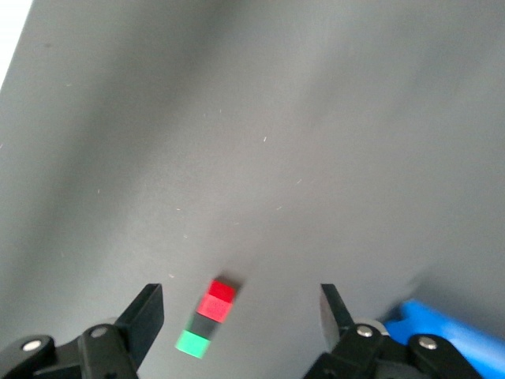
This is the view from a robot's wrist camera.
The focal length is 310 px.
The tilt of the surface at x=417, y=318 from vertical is 14°.
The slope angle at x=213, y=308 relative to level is 2°.
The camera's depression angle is 75°.
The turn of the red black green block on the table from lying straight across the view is 62°.
